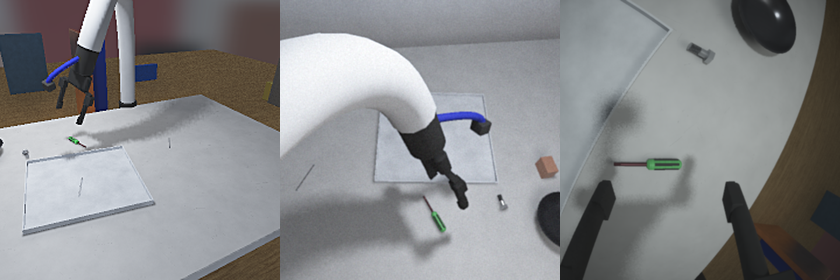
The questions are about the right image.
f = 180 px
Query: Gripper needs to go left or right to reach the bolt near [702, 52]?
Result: Right.
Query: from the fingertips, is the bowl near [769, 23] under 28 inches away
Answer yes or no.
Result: Yes.
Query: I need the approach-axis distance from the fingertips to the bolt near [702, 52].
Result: 149 millimeters.
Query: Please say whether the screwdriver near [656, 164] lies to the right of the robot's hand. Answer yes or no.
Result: No.
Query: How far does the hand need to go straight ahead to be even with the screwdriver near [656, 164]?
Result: 98 millimeters.
